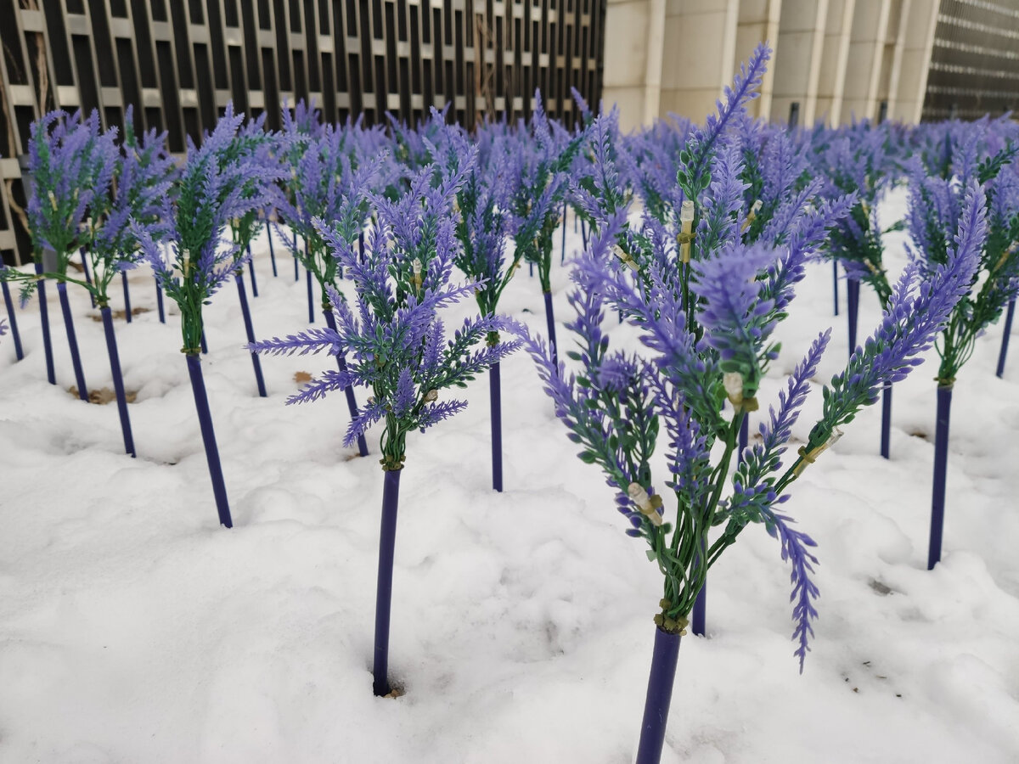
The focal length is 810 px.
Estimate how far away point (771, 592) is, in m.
1.17
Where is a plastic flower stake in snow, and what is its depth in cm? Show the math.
Pixel: (398, 343)
Edge pixels: (374, 689), (419, 172)
Size in the image = √((419 − 374)² + (689 − 172)²) = 519 px
Physical size ≈ 52.2 cm
Distance from the camera = focal length × physical size / size in the image = 810 × 52.2 / 519 = 81.5 cm
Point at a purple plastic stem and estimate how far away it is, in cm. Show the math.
Pixel: (386, 581)
Edge pixels: (380, 693), (391, 469)
Size in the image = √((391 − 380)² + (693 − 469)²) = 224 px
Physical size ≈ 25.7 cm
Distance from the camera = focal length × physical size / size in the image = 810 × 25.7 / 224 = 92.9 cm
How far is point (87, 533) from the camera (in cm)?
123.0
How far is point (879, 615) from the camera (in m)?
1.12
